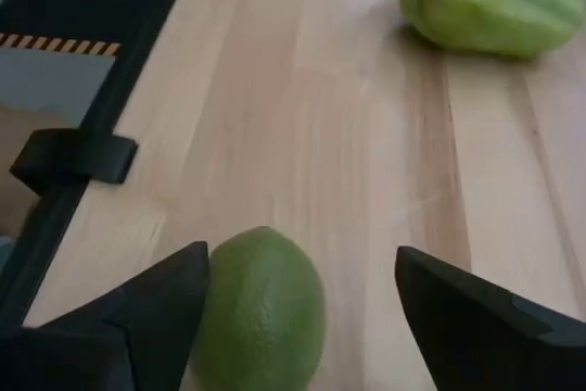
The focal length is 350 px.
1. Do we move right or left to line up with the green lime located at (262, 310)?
Left.
